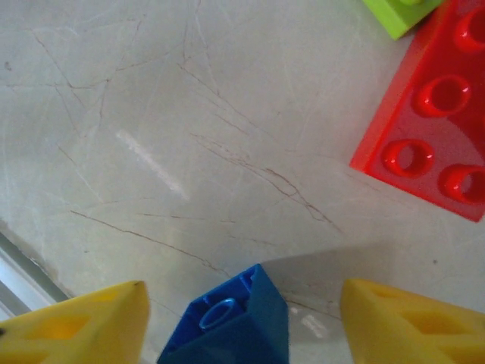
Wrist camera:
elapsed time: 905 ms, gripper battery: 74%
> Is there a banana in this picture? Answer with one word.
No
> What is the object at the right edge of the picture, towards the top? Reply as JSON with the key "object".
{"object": "red toy brick"}
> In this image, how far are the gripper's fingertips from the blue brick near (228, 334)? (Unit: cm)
1.8
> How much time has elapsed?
905 ms
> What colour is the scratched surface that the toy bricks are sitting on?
Light grey
